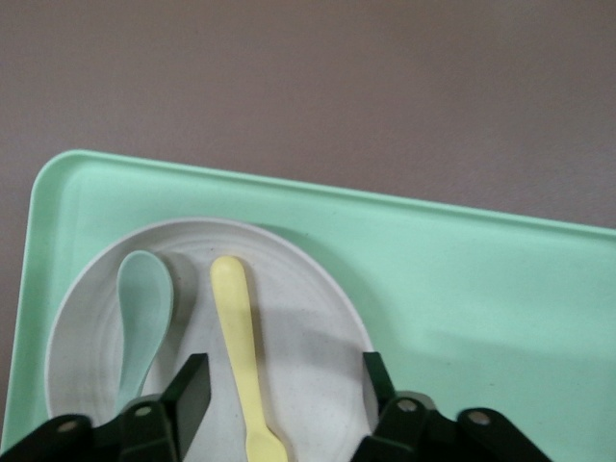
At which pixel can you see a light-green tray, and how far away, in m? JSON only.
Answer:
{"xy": [462, 279], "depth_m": 0.211}

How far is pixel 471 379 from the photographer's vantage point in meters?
0.211

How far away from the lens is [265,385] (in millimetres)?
226

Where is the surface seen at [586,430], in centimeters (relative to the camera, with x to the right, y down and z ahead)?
(15.1, 10.8, 20.2)

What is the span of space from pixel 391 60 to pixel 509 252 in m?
0.129

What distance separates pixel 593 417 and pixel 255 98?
0.865 ft

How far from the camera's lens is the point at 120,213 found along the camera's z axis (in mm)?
242

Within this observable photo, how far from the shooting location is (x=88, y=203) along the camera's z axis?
24.6 cm

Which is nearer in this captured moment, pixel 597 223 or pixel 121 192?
pixel 597 223

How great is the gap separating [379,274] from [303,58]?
0.137 meters

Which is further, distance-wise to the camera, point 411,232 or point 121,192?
point 121,192

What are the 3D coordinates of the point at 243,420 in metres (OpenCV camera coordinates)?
(-0.041, 0.116, 0.229)

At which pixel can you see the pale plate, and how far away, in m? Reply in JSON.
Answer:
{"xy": [308, 318], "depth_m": 0.221}

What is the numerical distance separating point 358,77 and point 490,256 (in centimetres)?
12.8

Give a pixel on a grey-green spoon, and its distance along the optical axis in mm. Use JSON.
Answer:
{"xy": [143, 322], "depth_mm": 221}

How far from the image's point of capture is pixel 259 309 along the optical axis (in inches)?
8.89

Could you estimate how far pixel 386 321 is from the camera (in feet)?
0.715

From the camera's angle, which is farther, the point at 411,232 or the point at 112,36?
the point at 112,36

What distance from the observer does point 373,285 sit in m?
0.219

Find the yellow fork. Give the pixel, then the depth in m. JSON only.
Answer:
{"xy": [239, 328], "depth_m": 0.220}

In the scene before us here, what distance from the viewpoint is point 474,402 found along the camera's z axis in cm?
21.1
